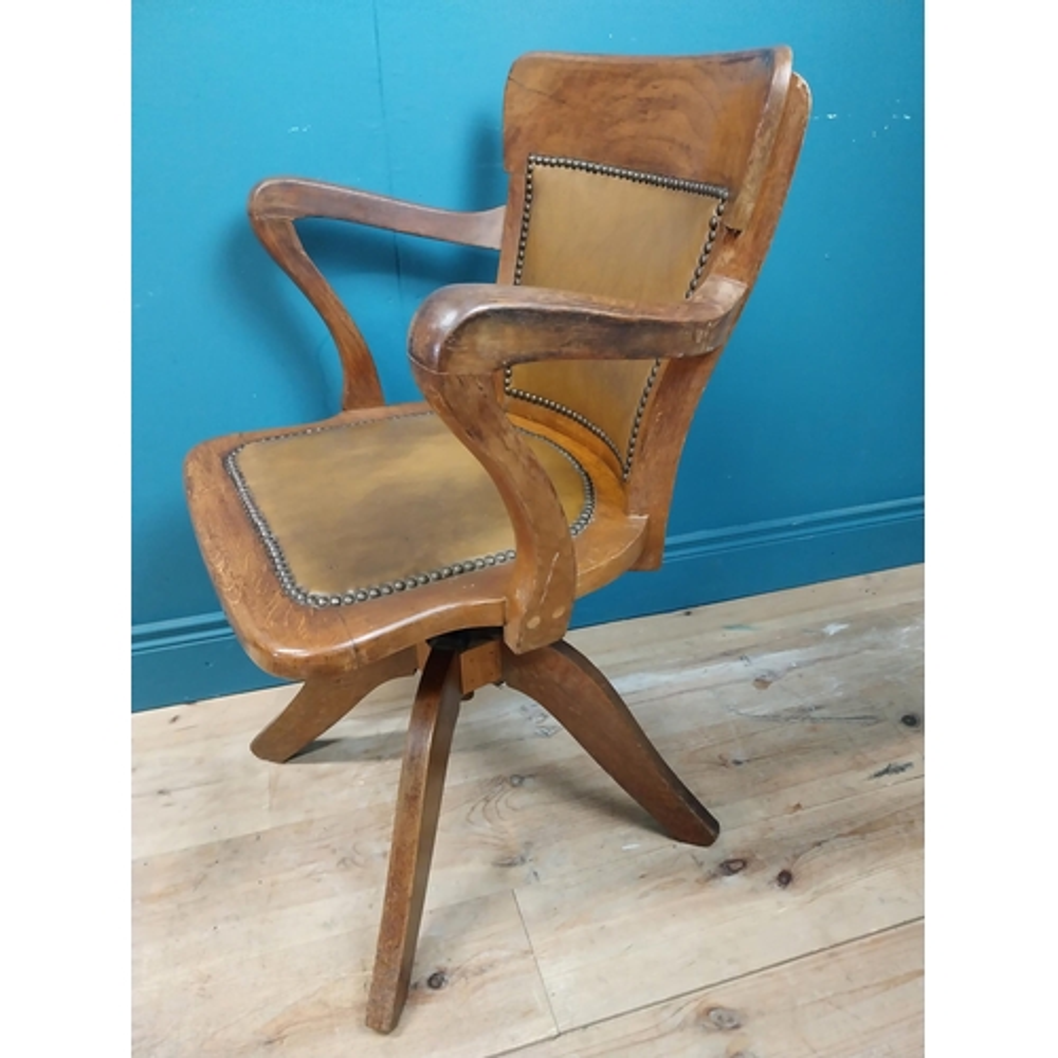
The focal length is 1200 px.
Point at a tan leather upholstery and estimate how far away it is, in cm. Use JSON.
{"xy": [384, 506], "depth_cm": 115.2}
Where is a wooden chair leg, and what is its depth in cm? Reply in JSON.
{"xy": [413, 834], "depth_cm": 117.9}
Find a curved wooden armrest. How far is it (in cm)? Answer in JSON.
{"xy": [485, 428], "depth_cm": 92.7}
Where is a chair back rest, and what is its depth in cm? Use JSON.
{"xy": [635, 208], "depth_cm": 119.2}
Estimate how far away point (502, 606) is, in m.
1.038
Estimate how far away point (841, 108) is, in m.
1.550
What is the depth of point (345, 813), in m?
1.422
